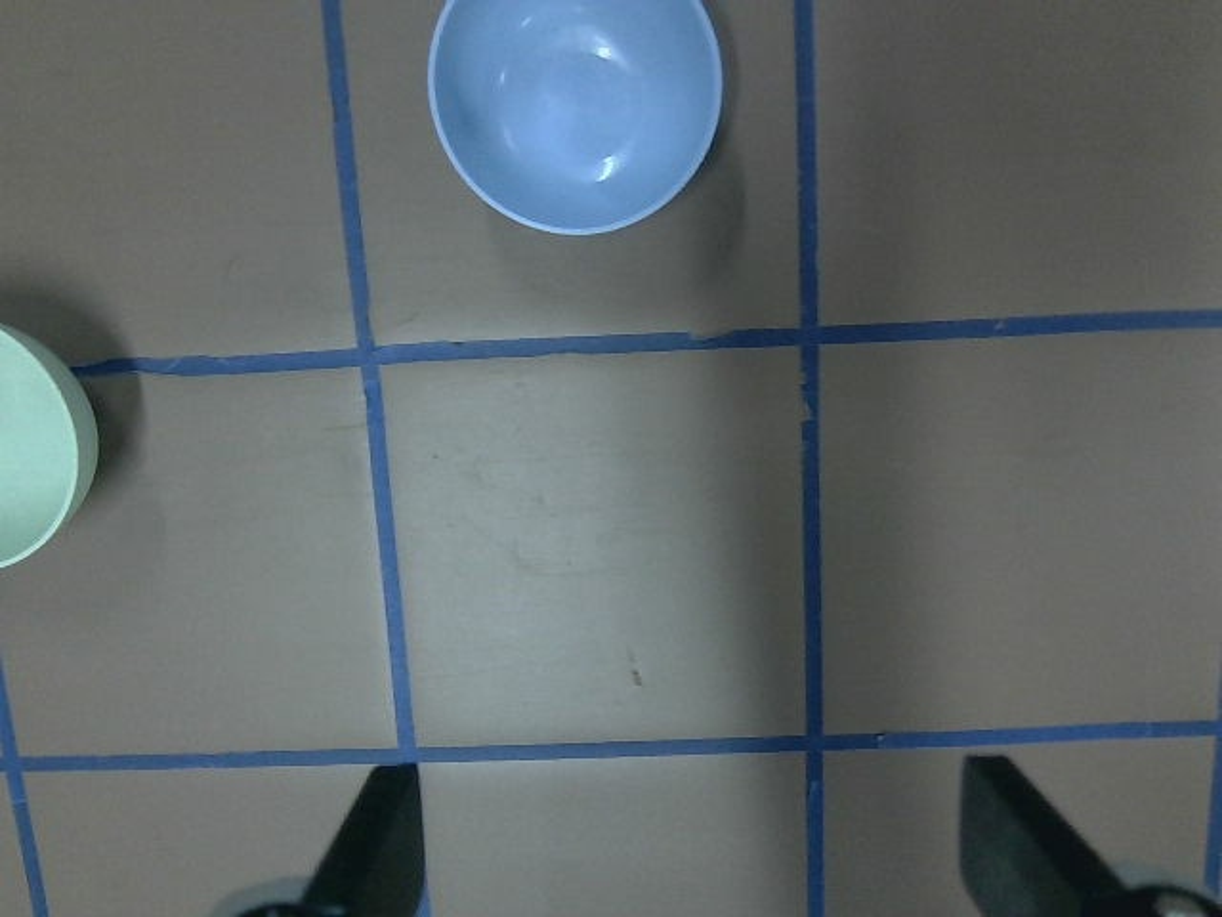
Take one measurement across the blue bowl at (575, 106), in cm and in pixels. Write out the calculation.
Real span: about 13.2 cm
Edge pixels: (434, 117), (718, 117)
Span in the image = 718 - 434 = 284 px
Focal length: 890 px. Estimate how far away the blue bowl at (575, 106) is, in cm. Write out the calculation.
Distance from the camera = focal length * real span / span in the image = 890 * 13.2 / 284 = 41.4 cm
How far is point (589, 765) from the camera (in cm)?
53.0
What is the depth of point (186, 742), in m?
0.532
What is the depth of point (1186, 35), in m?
0.450
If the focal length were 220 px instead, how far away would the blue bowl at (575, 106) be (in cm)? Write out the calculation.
Distance from the camera = focal length * real span / span in the image = 220 * 13.2 / 284 = 10.2 cm
